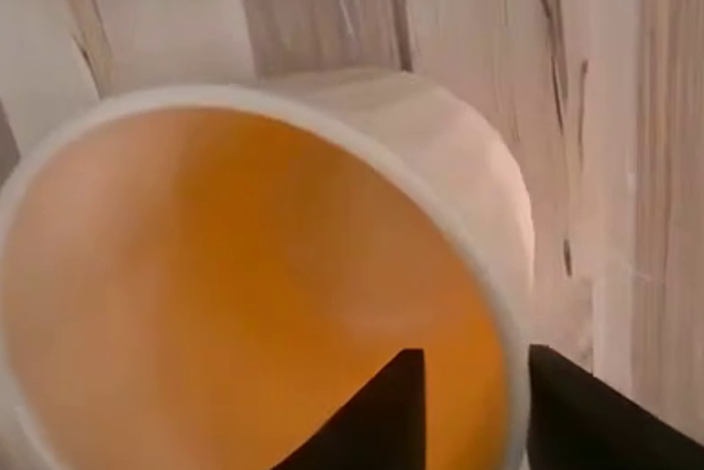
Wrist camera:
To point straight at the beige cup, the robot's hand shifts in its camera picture up.
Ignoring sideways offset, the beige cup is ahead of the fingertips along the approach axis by 49 mm.
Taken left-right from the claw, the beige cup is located 53 mm to the left.
